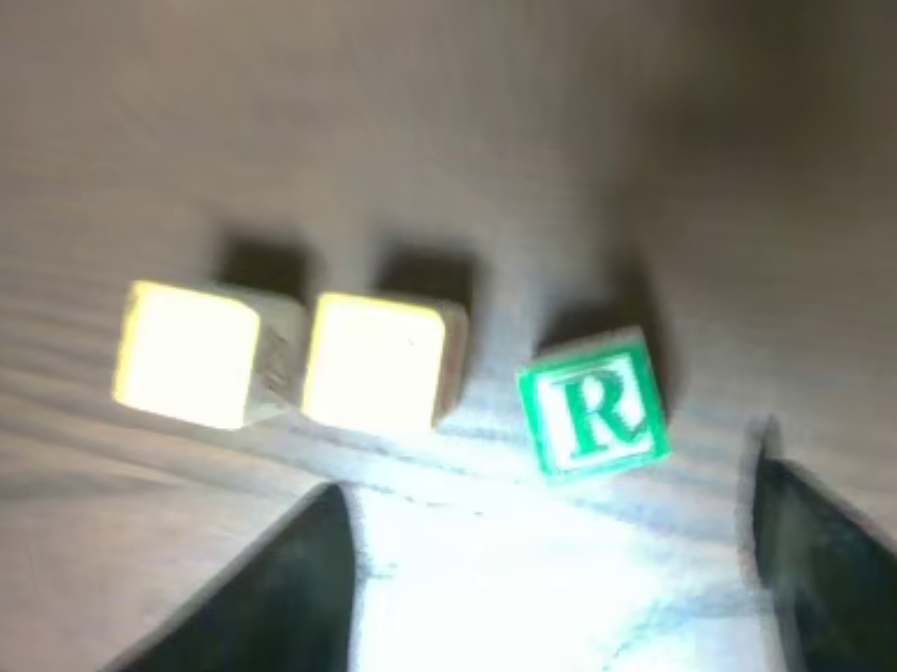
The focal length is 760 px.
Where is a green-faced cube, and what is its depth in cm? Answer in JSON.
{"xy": [589, 397], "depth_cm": 17.0}
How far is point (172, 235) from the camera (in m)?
0.213
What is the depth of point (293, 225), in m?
0.210
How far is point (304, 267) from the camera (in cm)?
20.9
